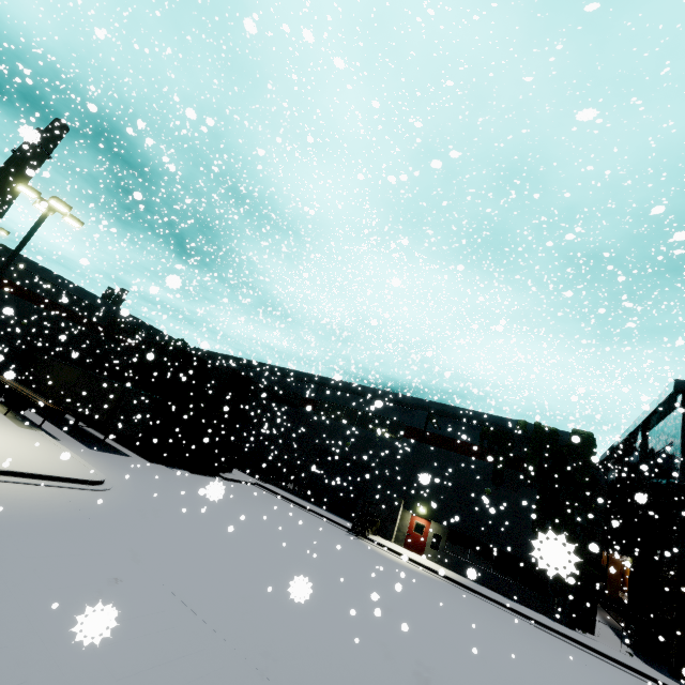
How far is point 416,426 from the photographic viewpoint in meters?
27.7

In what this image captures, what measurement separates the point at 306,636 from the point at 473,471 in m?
19.1

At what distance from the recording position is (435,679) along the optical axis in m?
9.02

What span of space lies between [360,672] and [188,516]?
9.63m

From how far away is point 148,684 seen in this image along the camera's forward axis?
5.55 m

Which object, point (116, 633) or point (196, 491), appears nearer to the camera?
point (116, 633)

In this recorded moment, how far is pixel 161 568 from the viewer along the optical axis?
30.8ft

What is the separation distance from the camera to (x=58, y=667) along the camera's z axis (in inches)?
207

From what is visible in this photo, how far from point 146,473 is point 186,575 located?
38.7 feet

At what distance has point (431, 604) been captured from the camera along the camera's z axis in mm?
15141

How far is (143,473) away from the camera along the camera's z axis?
19078 millimetres

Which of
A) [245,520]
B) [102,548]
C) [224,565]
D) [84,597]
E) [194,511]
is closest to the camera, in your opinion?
[84,597]

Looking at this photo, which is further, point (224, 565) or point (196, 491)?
point (196, 491)

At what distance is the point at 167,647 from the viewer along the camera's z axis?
6535mm

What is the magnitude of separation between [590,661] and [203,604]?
59.0 feet

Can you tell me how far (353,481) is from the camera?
93.5ft

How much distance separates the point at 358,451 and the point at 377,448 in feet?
5.73

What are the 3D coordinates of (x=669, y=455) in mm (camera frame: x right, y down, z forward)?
(22898, 7907, 23984)

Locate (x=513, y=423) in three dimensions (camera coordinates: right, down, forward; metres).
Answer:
(12.34, 5.84, 24.75)

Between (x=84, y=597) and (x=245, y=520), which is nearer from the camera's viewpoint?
(x=84, y=597)

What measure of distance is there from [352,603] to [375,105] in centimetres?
1439

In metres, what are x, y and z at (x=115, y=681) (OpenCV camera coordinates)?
(-3.57, 5.32, 5.38)

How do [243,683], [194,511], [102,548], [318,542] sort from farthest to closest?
[318,542]
[194,511]
[102,548]
[243,683]
